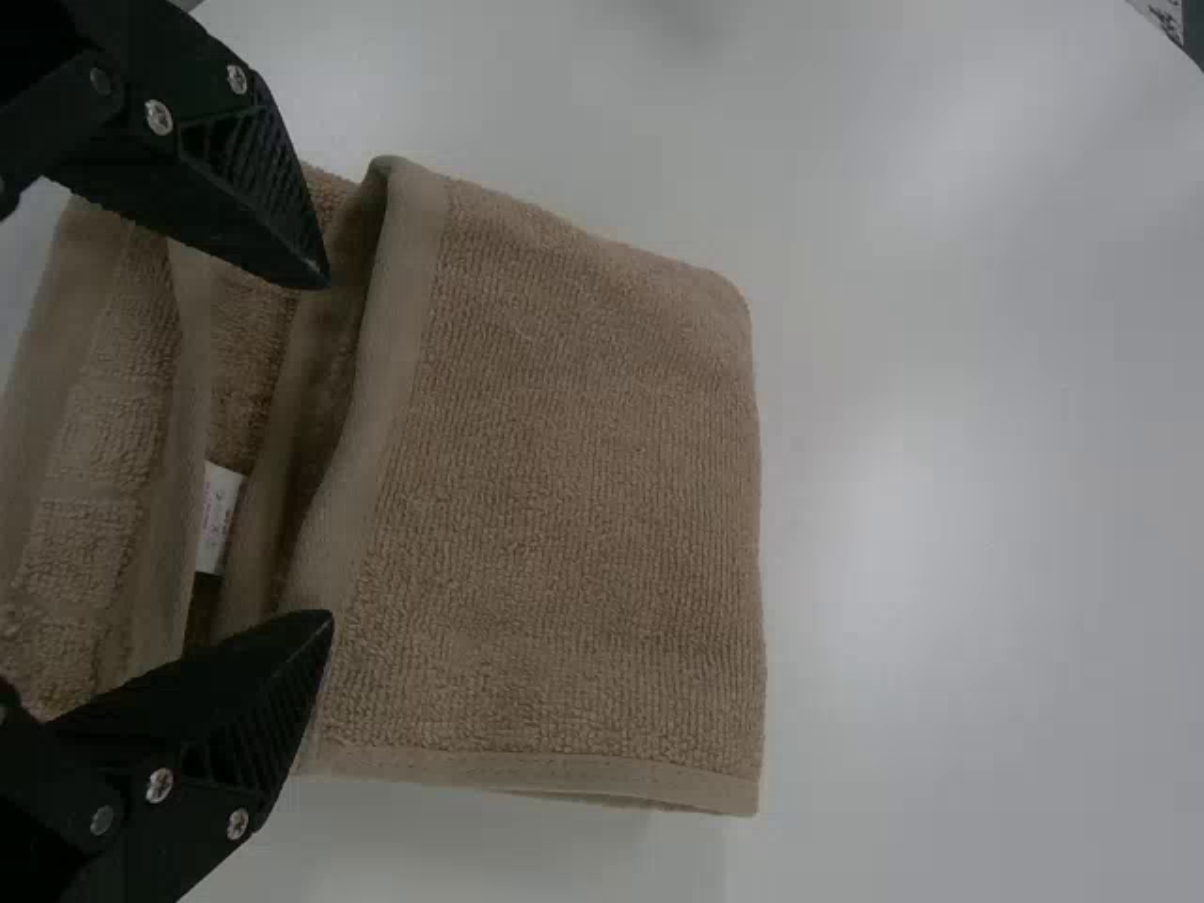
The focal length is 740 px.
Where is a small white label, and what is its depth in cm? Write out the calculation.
Location: (219, 514)
Edge pixels: (212, 574), (224, 468)
Size in the image = √((224 − 212)² + (574 − 468)²) = 107 px
Real size ≈ 2.9 cm
Depth = focal length × real size ÷ size in the image = 740 × 2.9 ÷ 107 = 20.1 cm
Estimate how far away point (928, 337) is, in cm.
38.6
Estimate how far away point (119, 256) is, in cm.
19.8
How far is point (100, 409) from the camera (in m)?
0.188
